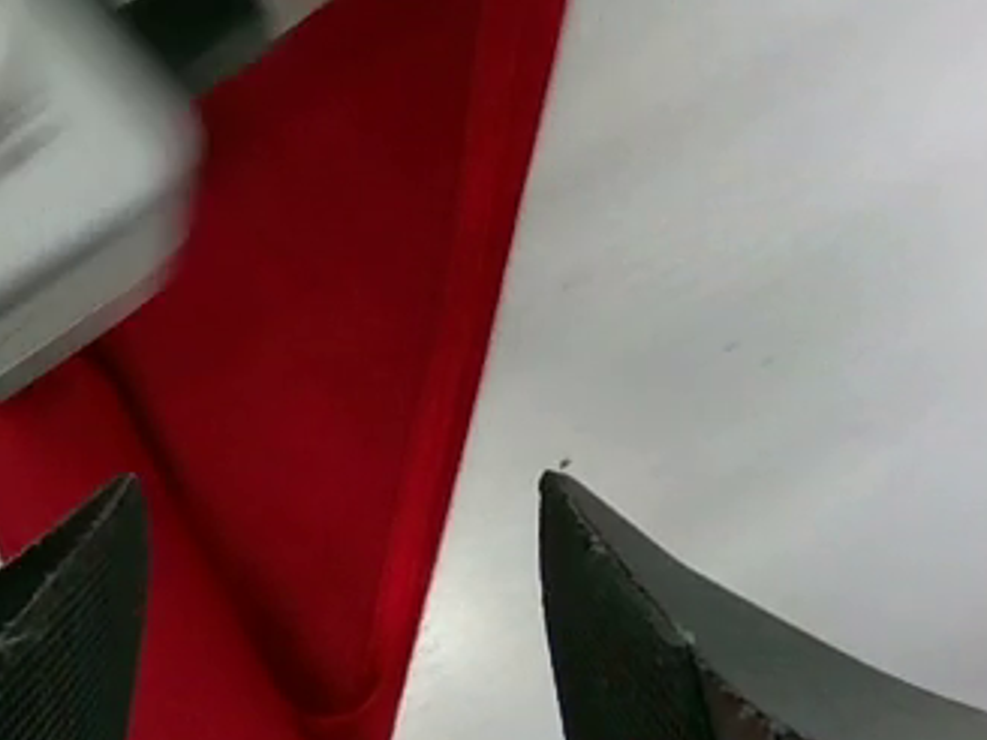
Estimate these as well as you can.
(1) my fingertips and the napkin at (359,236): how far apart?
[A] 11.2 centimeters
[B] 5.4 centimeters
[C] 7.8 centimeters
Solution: A
